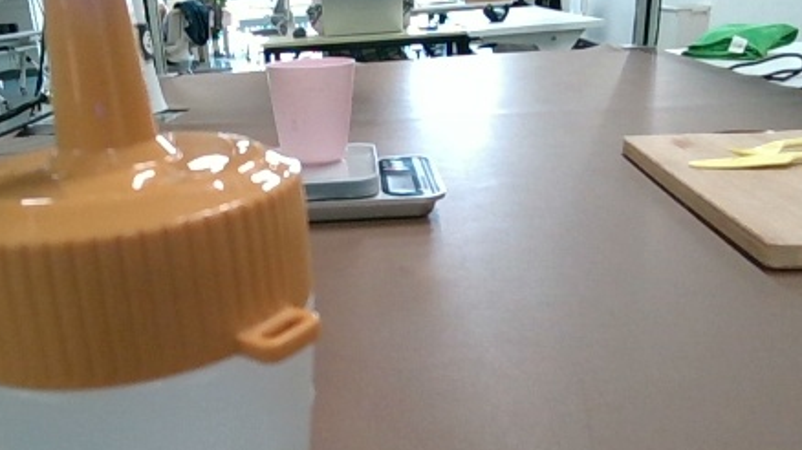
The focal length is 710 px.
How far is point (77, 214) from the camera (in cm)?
8.2
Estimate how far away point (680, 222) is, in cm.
52.8
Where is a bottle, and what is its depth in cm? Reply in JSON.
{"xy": [116, 275], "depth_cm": 8.1}
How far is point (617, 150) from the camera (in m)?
0.75
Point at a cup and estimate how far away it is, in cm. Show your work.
Pixel: (312, 92)
Endpoints: (311, 59), (311, 163)
Size in pixels = 163 - 59 = 104 px
Physical size: about 9.0 cm
Depth = focal length * physical size / size in pixels = 710 * 9.0 / 104 = 61.4 cm
